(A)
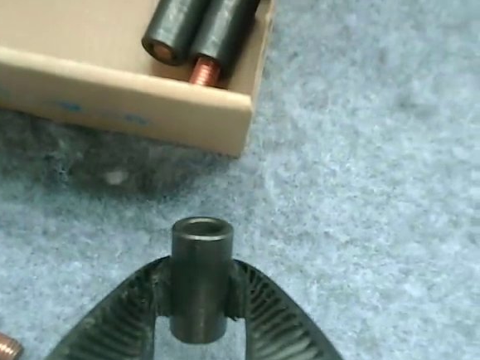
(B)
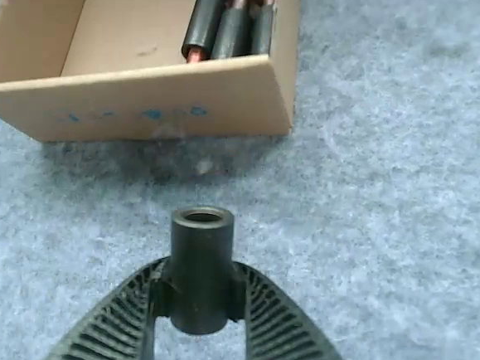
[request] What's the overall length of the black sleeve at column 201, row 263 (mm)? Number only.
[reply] 37
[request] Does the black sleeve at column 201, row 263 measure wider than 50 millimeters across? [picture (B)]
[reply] No
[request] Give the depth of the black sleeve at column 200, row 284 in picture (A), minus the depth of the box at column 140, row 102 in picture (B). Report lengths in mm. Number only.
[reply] -56
